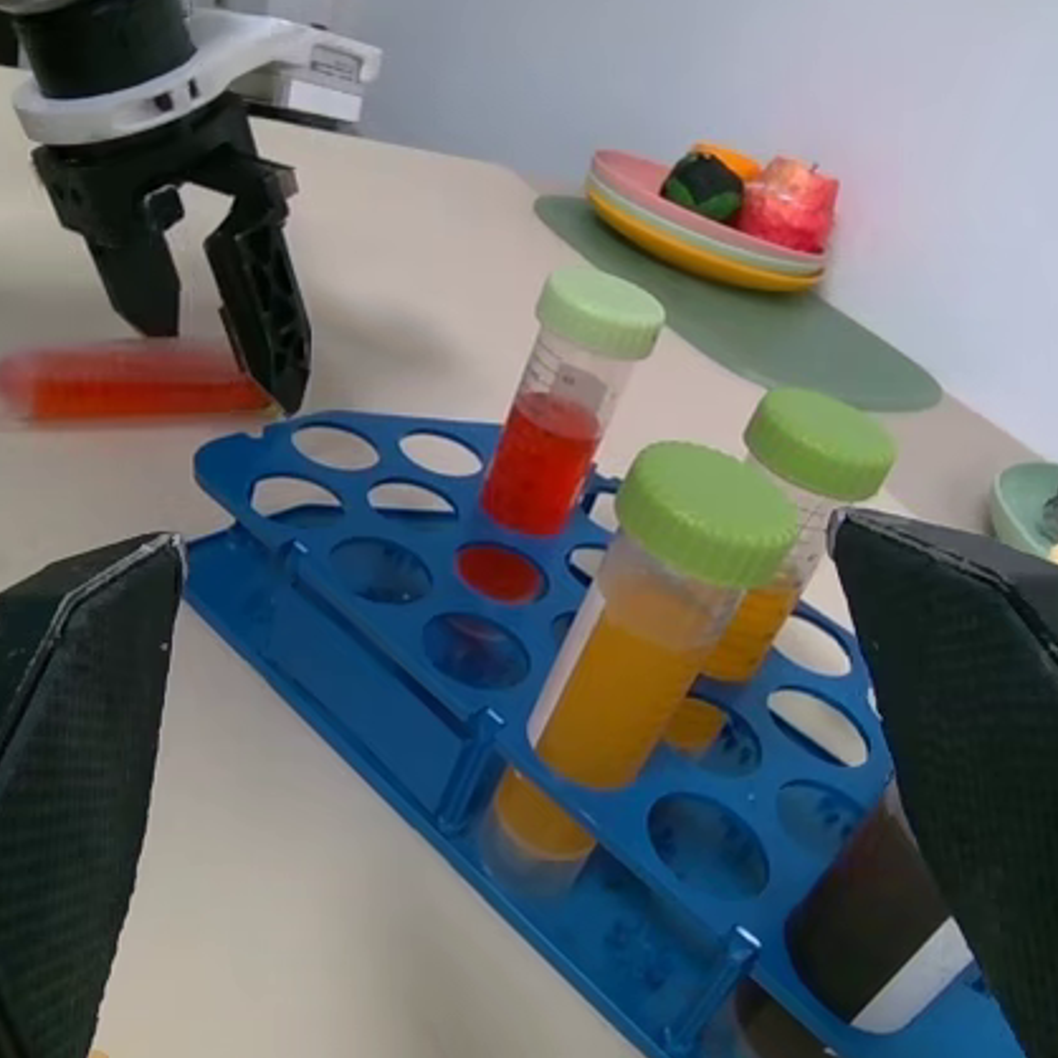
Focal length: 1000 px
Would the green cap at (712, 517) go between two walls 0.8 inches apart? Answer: no
